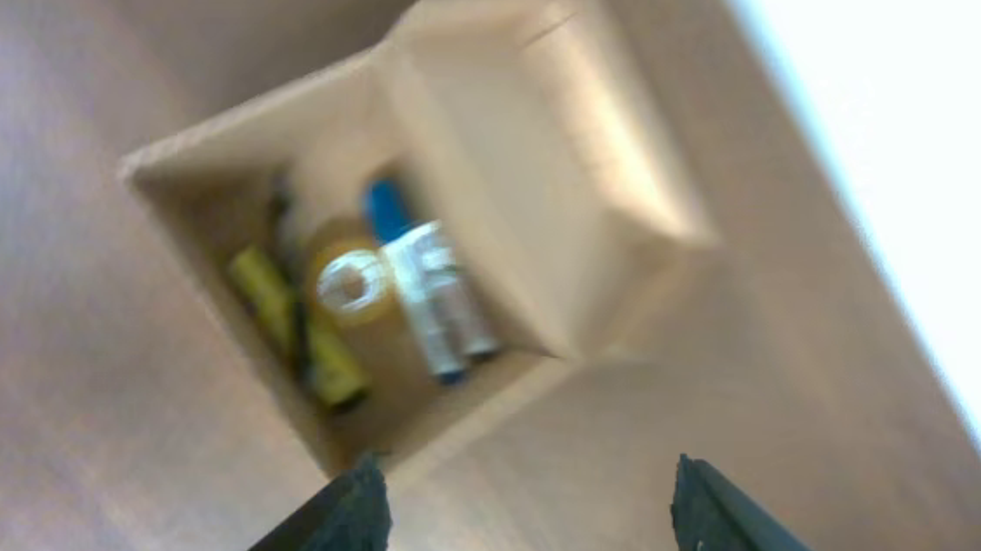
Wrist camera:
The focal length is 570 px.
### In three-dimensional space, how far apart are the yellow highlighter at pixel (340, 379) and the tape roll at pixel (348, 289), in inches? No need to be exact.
roughly 2 in

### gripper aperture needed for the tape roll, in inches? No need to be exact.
roughly 2 in

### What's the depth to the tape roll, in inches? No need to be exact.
roughly 15 in

